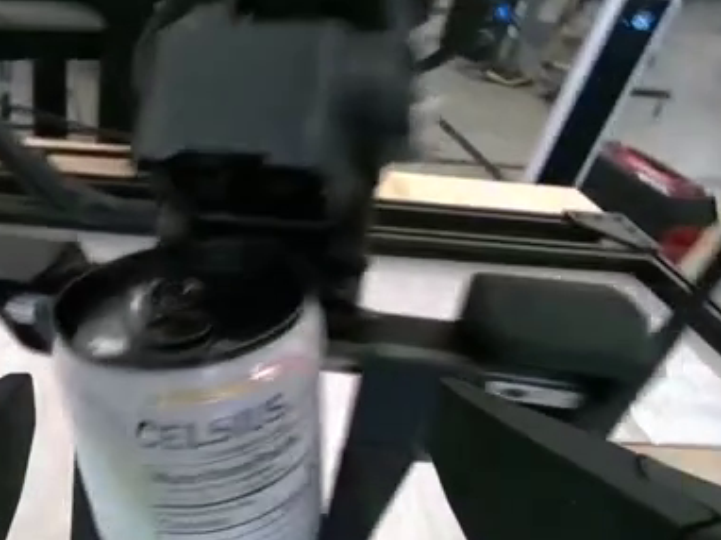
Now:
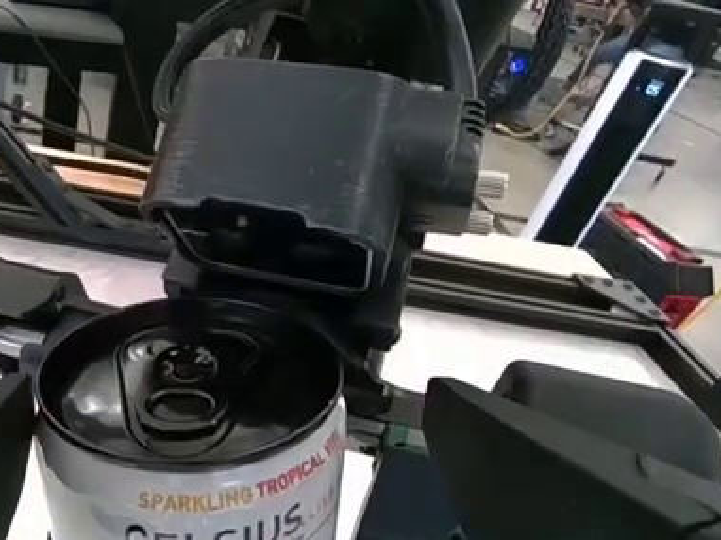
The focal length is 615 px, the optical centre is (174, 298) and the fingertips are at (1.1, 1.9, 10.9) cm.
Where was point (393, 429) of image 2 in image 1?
[372, 347]
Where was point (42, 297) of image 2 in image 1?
[49, 260]
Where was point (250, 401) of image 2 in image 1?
[233, 322]
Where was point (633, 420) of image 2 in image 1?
[581, 315]
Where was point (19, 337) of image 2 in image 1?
[31, 299]
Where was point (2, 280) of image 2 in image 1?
[12, 246]
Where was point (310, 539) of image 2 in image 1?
[294, 427]
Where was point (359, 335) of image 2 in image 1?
[331, 265]
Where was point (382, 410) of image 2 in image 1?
[360, 332]
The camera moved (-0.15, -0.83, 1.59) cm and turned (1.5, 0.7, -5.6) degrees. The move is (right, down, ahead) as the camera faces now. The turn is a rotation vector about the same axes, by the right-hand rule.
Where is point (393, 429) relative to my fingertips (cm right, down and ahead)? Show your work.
In image 1: (372, 347)
Lens distortion: small
Without the rotation = (372, 347) rotated by (-1.5, -0.7, 5.6) degrees = (358, 382)
Shift in y = 382 - 429 = -47 px
Pixels from centre = 382 - 298 = 84 px
Depth = (focal length * move down - pixels from centre * move ahead) / shift = (615 * (-0.83) - 84 * 1.59) / (-47) = (-510.45 - 133.56) / (-47) = -644.01 / (-47) = 13.7 cm
Right of the camera = (x - centre x) * depth / focal length = (393 - 174) * 13.7 / 615 = 4.9 cm
Down from the camera = (y - centre y) * depth / focal length = (429 - 298) * 13.7 / 615 = 2.9 cm
Offset = (right, down, depth) - fingertips = (4.9, 2.9, 13.7) - (1.1, 1.9, 10.9) = (3.8, 1.0, 2.8) cm
Between the fingers? no
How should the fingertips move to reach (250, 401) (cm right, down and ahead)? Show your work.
In image 1: (233, 322)
Lens distortion: small
Without the rotation = (233, 322) rotated by (-1.5, -0.7, 5.6) degrees = (222, 343)
Shift in y = 343 - 401 = -58 px
Pixels from centre = 343 - 298 = 45 px
Depth = (focal length * move down - pixels from centre * move ahead) / shift = (615 * (-0.83) - 45 * 1.59) / (-58) = (-510.45 - 71.55) / (-58) = -582 / (-58) = 10.0 cm
Right of the camera = (x - centre x) * depth / focal length = (250 - 174) * 10.0 / 615 = 1.2 cm
Down from the camera = (y - centre y) * depth / focal length = (401 - 298) * 10.0 / 615 = 1.7 cm
Offset = (right, down, depth) - fingertips = (1.2, 1.7, 10.0) - (1.1, 1.9, 10.9) = (0.1, -0.2, -0.9) cm
Between the fingers? yes
